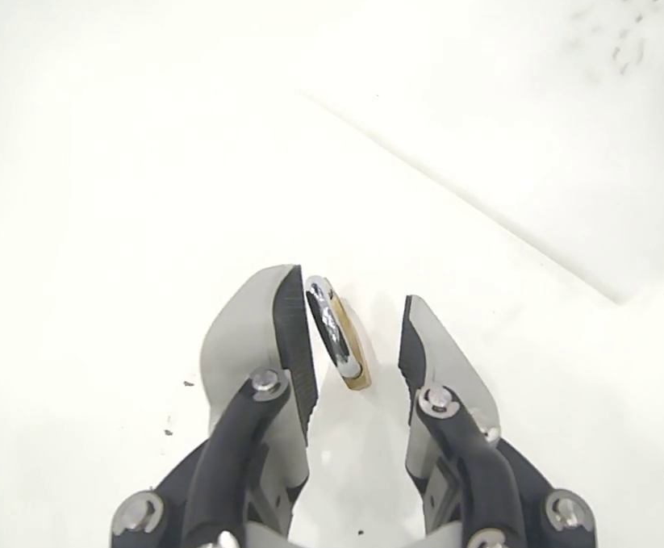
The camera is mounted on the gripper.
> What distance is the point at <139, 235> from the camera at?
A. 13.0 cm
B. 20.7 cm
B. 20.7 cm
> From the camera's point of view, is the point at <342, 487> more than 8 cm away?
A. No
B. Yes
B. Yes
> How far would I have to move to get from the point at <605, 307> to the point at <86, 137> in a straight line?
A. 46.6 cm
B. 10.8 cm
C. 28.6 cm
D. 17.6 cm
C. 28.6 cm
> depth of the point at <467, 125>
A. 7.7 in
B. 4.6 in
A. 7.7 in
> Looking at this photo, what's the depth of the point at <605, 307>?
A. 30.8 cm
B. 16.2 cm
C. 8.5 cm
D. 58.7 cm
B. 16.2 cm
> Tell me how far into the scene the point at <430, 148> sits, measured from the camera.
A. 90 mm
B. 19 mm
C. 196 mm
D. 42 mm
C. 196 mm
